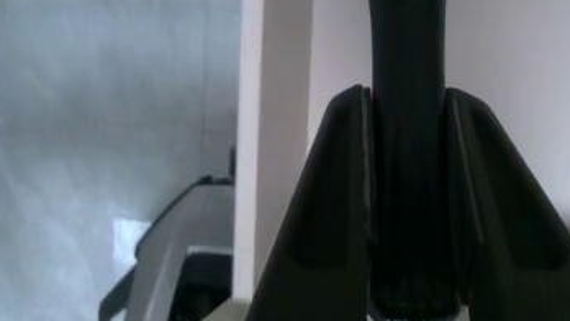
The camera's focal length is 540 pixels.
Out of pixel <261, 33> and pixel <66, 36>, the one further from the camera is pixel <66, 36>.
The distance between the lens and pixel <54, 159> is 1.147 m.
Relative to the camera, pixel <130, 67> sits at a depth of 1.047 m.
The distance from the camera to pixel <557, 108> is 0.491 m.
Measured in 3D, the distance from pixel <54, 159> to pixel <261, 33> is 0.822 m.
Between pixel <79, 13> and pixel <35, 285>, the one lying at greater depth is pixel <35, 285>.
